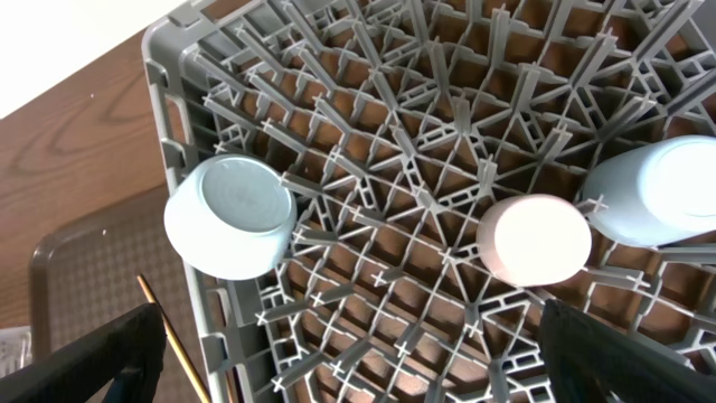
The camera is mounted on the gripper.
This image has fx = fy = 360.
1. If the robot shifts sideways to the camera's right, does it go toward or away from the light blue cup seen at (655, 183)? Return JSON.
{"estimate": "toward"}
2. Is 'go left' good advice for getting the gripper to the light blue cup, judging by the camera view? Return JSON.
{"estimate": "no"}
